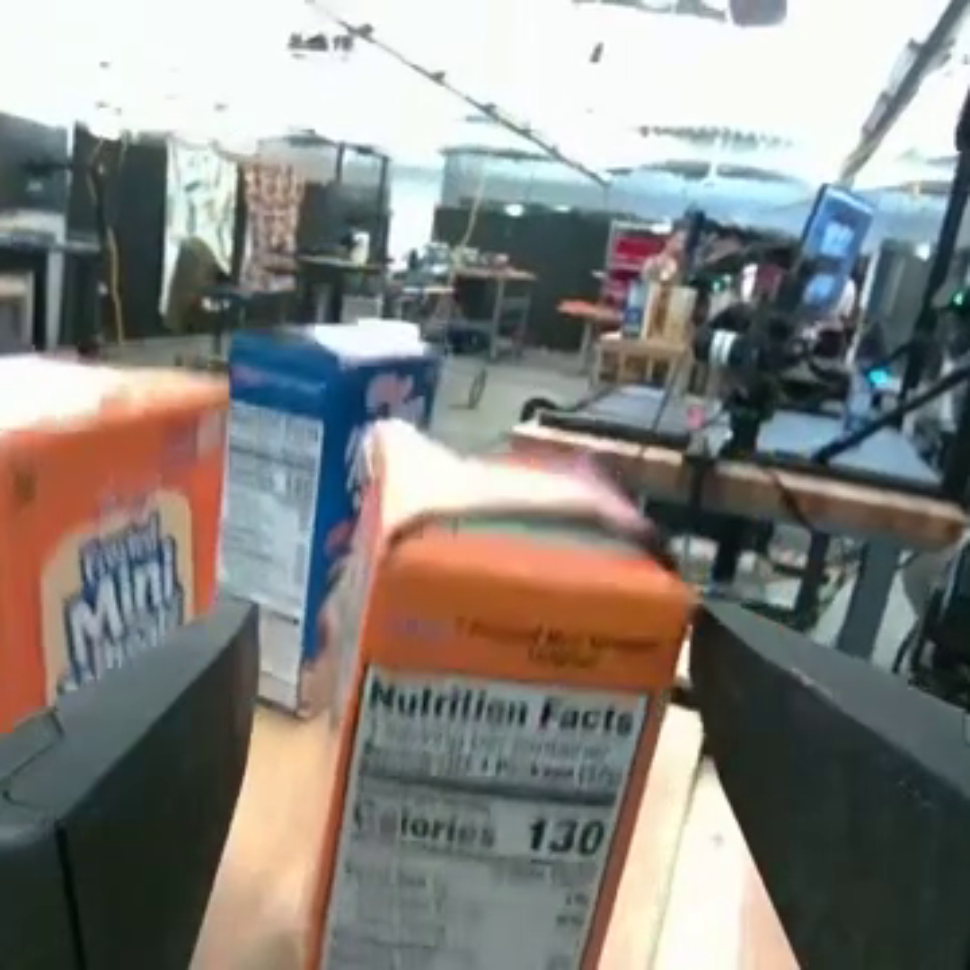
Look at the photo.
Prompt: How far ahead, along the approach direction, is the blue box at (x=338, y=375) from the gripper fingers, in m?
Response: 0.162 meters

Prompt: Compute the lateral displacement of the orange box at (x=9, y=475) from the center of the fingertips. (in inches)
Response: 2.8 inches to the left

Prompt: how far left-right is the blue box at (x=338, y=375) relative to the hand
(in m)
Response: 0.031 meters to the left

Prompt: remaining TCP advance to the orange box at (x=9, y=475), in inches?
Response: 1.2 inches

